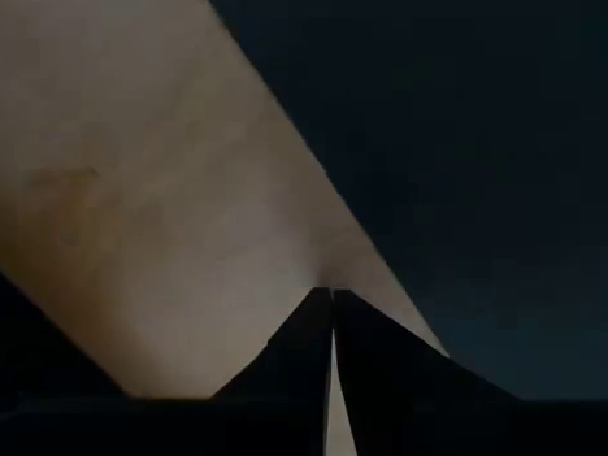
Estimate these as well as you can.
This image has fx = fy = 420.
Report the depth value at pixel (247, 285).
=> 0.116 meters
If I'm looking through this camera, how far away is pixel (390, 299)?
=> 0.117 meters
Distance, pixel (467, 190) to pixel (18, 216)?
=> 0.115 meters
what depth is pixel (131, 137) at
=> 0.101 meters
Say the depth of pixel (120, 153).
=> 0.099 meters
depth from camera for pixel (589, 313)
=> 0.113 meters
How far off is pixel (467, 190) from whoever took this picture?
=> 0.100 meters
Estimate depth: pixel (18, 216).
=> 0.109 meters
